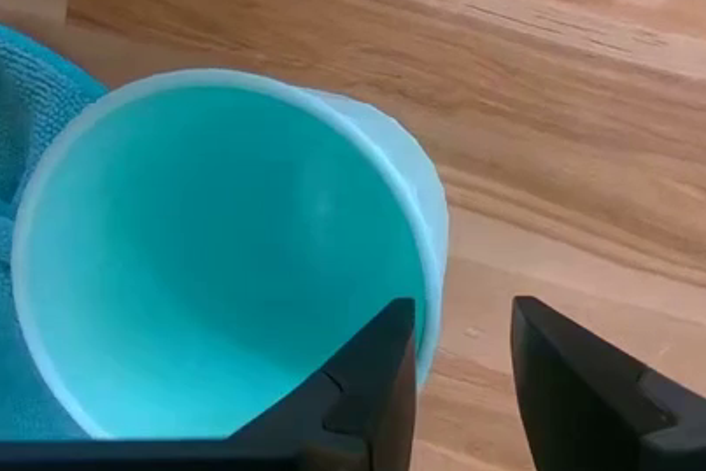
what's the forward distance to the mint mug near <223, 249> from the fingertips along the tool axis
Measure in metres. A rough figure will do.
About 0.06m
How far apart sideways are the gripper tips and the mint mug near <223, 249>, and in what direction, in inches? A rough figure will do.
Left by 3in
